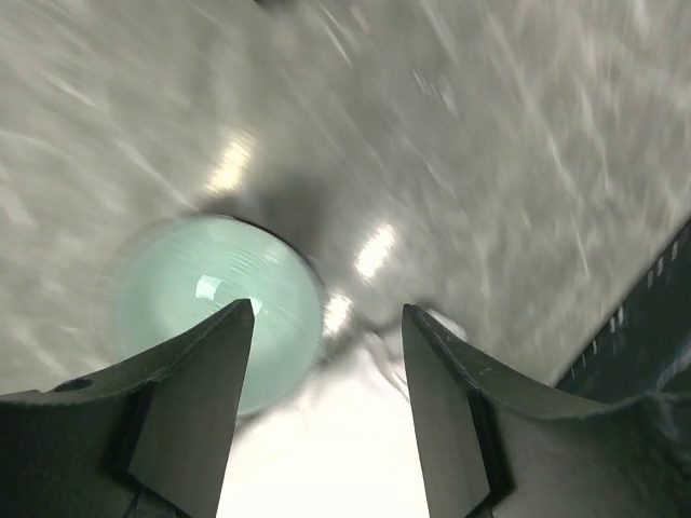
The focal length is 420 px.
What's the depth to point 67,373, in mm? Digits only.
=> 281
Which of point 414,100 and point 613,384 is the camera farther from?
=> point 613,384
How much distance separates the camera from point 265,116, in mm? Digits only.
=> 250
